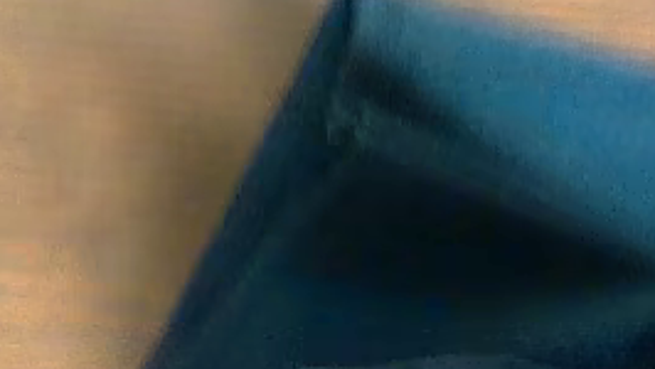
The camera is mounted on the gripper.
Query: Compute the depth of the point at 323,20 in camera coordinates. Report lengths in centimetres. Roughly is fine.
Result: 30cm
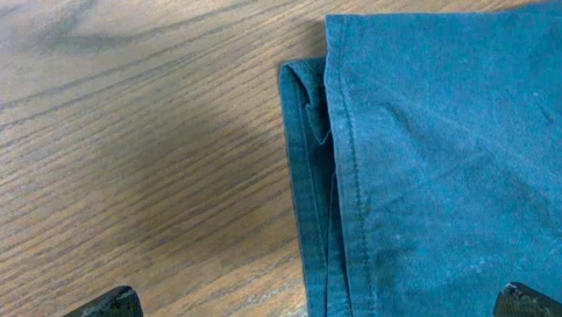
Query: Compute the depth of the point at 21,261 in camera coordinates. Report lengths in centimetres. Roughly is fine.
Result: 22cm
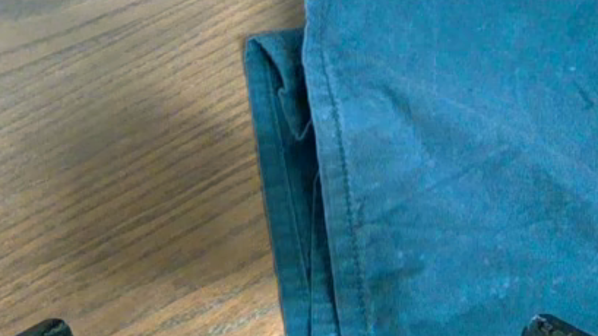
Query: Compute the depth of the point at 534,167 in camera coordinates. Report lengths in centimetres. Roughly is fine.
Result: 24cm
